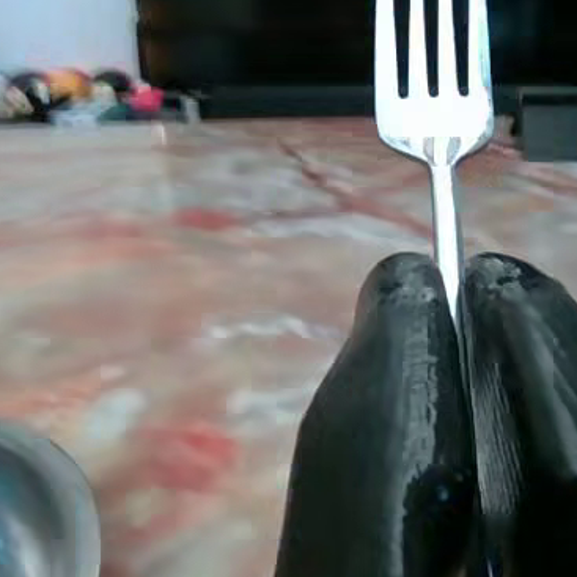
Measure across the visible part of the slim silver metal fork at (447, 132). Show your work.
Physical span ≈ 2.2 cm
Edge pixels: (381, 136), (491, 131)
Span in pixels = √((491 − 381)² + (136 − 131)²) = 110 px
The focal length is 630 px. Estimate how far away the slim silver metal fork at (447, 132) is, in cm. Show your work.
Distance from the camera = focal length × physical span ÷ span in pixels = 630 × 2.2 ÷ 110 = 12.6 cm
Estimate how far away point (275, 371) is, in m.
0.30
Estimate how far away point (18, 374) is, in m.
0.30
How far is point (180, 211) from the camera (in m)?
0.50
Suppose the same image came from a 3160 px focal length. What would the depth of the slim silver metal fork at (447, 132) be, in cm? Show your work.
Distance from the camera = focal length × physical span ÷ span in pixels = 3160 × 2.2 ÷ 110 = 63.2 cm
